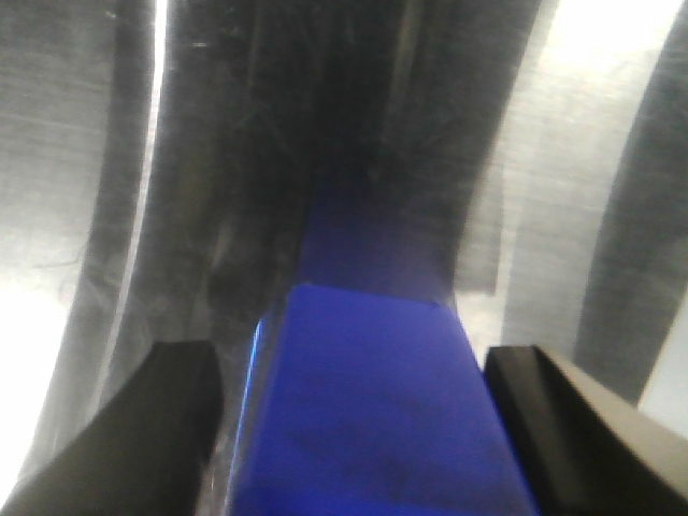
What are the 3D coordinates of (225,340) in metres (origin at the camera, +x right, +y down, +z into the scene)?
(-0.033, 0.028, 0.149)

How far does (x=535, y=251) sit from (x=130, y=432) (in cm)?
10.7

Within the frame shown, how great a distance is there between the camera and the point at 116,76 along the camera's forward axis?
125 millimetres

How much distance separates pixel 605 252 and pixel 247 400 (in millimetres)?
108

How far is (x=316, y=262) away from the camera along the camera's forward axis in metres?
0.142

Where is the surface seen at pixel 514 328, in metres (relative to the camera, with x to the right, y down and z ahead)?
(0.048, 0.025, 0.148)

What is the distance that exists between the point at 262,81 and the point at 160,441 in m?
0.085

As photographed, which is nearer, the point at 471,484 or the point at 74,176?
the point at 471,484

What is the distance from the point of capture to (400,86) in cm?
12.9

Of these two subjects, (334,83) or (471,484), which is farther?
(334,83)

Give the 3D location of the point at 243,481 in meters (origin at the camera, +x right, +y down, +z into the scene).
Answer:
(-0.014, 0.034, 0.074)

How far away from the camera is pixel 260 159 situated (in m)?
0.134

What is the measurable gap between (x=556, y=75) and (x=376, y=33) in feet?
0.147

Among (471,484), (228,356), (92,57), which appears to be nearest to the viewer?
(471,484)

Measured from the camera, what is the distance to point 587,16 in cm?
12.6

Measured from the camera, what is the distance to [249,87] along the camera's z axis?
129 millimetres

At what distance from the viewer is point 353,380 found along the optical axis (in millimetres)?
96

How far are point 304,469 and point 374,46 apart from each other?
0.308 feet

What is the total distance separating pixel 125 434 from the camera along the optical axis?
77 mm

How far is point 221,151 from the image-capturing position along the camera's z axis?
0.437ft

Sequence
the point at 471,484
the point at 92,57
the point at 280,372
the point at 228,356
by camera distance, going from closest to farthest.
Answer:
the point at 471,484, the point at 280,372, the point at 92,57, the point at 228,356

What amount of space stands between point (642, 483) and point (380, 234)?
0.084 m

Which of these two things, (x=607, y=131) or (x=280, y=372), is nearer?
(x=280, y=372)
